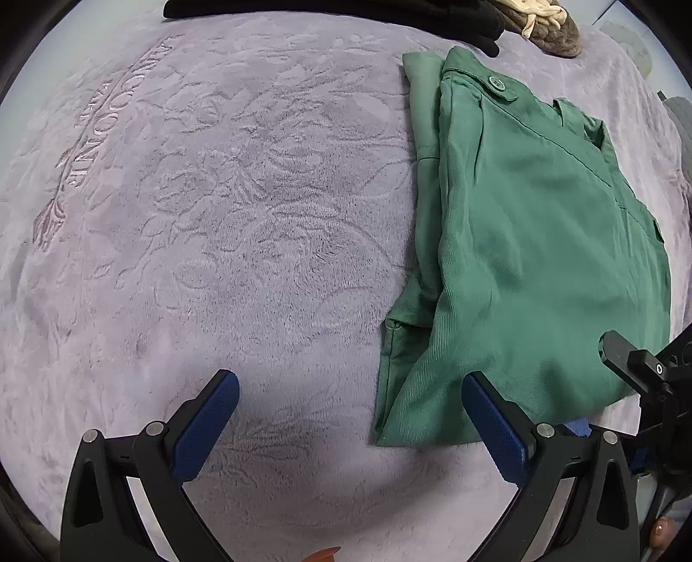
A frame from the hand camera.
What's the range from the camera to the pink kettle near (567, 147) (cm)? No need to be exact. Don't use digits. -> not in frame
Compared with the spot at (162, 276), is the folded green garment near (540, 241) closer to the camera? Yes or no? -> no
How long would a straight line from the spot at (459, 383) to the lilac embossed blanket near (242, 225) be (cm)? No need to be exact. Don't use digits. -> thirteen centimetres
